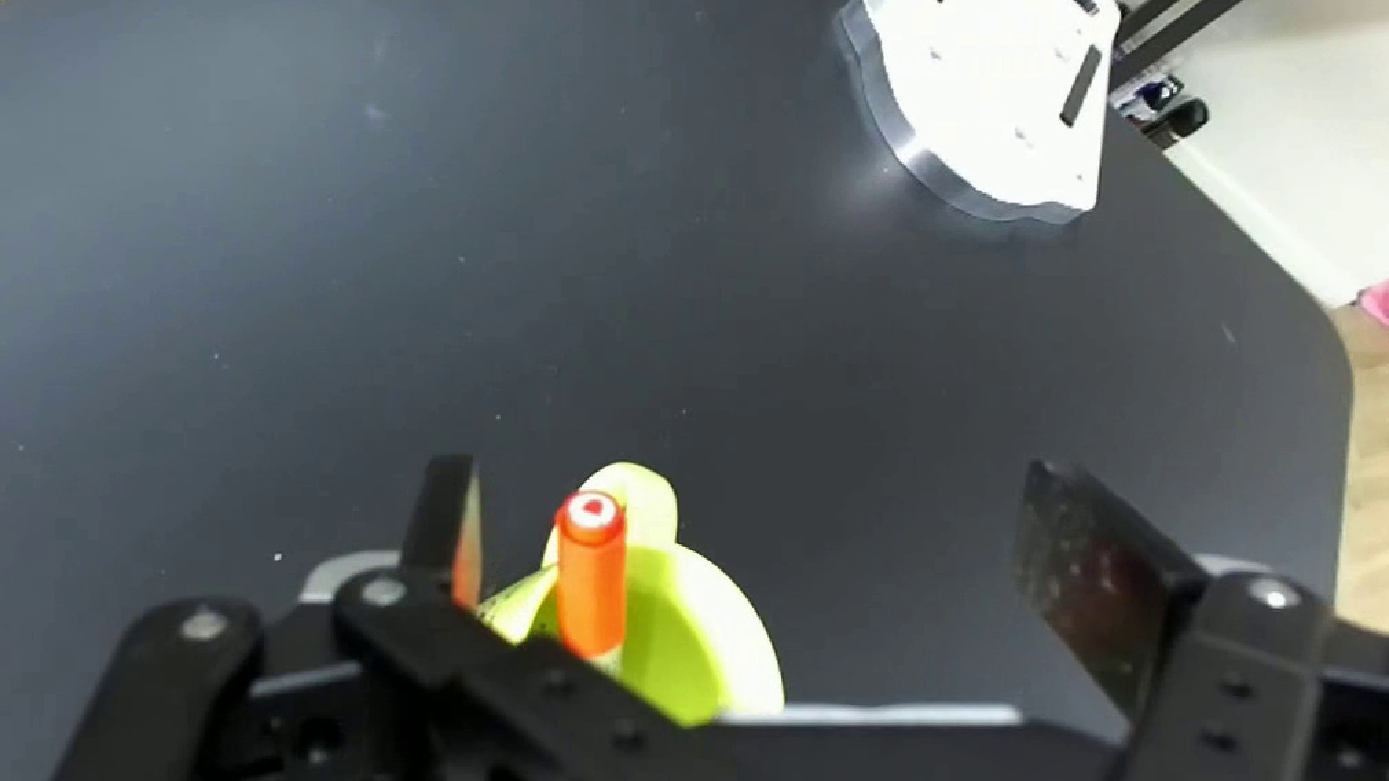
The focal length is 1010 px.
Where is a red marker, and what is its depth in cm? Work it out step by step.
Location: (592, 583)
Edges: (556, 576), (626, 576)
Apparent size = 626 − 556 = 70 px
True size ≈ 1.8 cm
Depth = focal length × true size ÷ apparent size = 1010 × 1.8 ÷ 70 = 26.0 cm
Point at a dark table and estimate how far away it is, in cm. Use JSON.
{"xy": [644, 252], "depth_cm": 46.1}
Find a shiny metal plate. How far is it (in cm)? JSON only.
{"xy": [989, 61], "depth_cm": 61.4}
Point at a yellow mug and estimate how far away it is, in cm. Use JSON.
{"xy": [737, 629], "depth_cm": 29.4}
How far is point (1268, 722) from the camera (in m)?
0.09
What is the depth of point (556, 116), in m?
0.47
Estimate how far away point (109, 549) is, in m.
0.32
